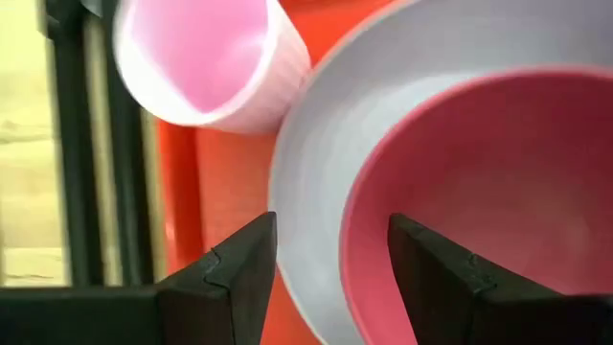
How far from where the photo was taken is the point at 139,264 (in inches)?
10.07

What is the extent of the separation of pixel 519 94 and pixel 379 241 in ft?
0.28

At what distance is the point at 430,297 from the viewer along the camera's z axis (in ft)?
0.25

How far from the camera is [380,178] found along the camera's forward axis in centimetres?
13.8

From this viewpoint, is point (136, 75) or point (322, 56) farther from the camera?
point (322, 56)

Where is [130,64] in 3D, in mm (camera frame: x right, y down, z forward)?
(-91, -57, 158)

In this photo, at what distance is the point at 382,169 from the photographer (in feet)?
0.45

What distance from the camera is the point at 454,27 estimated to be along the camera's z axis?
18.4cm

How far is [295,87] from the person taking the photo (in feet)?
0.59

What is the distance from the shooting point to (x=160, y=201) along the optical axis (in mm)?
264

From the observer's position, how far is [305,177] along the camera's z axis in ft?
0.69

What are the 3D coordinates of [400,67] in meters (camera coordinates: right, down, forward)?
(0.060, -0.070, 0.201)

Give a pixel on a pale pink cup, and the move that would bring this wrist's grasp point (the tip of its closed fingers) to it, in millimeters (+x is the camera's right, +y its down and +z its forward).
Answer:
(207, 57), offset (-81, -101, 107)

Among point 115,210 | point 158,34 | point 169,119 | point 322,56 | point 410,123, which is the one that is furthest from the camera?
point 115,210

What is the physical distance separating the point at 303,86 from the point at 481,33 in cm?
11.1

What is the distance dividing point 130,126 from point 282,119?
0.14 m

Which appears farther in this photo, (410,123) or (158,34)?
(158,34)

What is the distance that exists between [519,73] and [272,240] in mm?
111
